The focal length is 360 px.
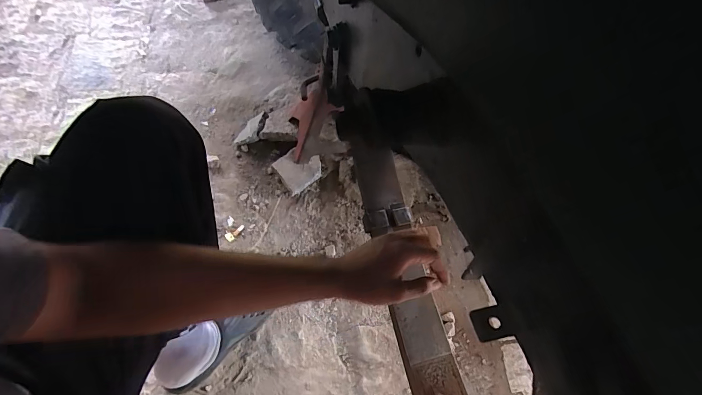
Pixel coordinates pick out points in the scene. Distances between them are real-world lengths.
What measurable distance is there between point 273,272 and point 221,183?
561mm

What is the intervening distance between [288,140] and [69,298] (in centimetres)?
67.9

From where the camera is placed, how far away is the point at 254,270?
37.5 cm

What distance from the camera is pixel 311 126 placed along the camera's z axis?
0.831 meters

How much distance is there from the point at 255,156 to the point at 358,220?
331 mm

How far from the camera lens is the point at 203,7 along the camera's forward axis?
1209mm

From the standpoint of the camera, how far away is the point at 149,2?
3.860 feet

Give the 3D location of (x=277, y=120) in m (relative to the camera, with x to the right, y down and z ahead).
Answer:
(-0.197, -0.207, 0.953)

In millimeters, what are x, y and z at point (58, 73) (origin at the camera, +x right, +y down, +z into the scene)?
(-809, -342, 984)

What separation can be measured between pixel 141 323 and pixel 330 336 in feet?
1.452

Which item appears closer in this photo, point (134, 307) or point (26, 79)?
point (134, 307)

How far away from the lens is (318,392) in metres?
0.652

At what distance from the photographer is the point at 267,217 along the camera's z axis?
0.842 meters

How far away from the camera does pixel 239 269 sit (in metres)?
0.369

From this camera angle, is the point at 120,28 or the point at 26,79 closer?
the point at 26,79

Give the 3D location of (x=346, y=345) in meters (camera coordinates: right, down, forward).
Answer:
(-0.008, 0.290, 0.699)

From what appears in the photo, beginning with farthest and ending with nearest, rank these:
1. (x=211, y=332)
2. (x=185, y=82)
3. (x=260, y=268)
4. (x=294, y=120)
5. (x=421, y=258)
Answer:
1. (x=185, y=82)
2. (x=294, y=120)
3. (x=211, y=332)
4. (x=421, y=258)
5. (x=260, y=268)

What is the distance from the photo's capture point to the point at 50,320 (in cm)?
28.5

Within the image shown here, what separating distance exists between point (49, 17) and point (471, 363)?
59.53 inches

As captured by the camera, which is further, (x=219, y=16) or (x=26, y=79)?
(x=219, y=16)

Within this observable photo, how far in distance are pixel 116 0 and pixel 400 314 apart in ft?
4.393

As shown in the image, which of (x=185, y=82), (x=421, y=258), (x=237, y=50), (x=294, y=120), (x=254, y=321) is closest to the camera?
(x=421, y=258)

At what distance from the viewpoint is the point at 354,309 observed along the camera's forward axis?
2.403ft
